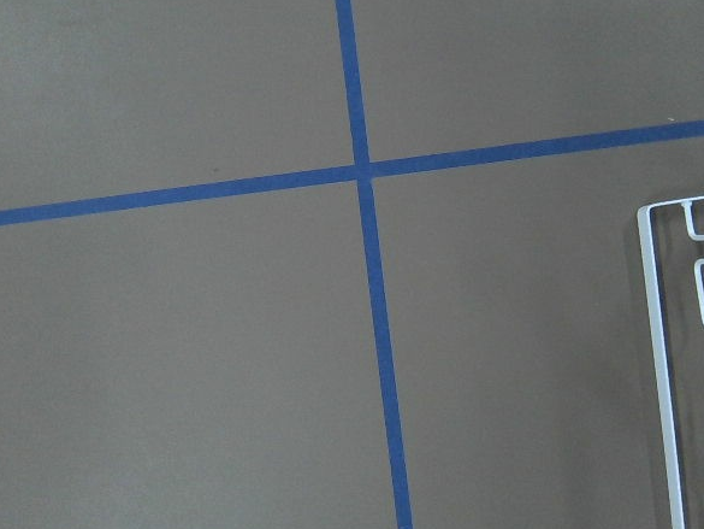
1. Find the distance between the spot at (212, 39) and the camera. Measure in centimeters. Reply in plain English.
I'd say 37.8 centimeters.
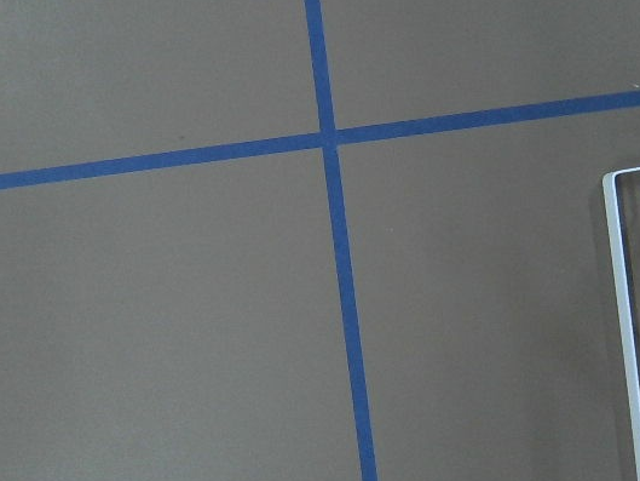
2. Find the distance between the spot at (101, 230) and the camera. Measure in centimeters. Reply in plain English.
I'd say 38.7 centimeters.
